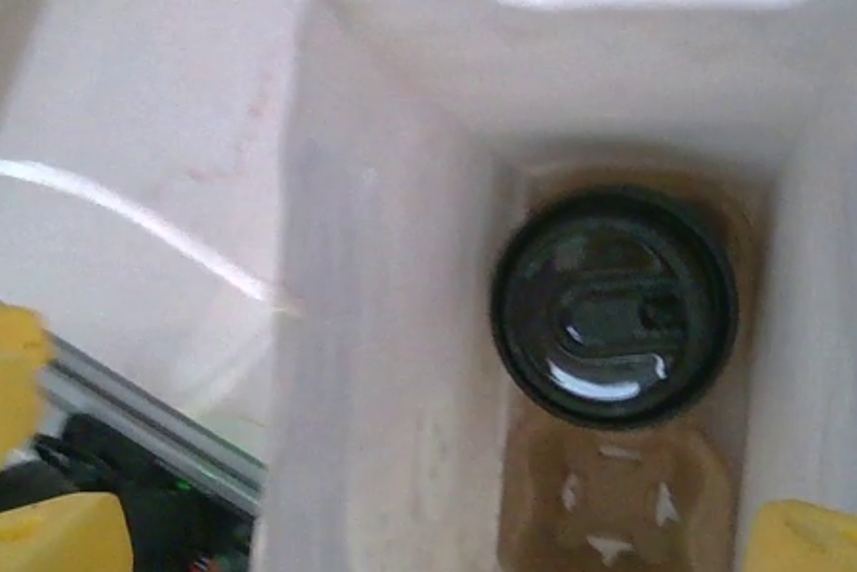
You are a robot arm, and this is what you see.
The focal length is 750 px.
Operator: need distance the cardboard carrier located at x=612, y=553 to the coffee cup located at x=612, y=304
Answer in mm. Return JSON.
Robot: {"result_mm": 176}
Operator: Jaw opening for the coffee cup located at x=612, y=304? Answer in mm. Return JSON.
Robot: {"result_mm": 85}
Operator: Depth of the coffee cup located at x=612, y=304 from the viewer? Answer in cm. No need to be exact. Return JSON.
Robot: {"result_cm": 26}
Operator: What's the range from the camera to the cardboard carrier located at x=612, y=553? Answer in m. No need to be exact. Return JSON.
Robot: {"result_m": 0.37}
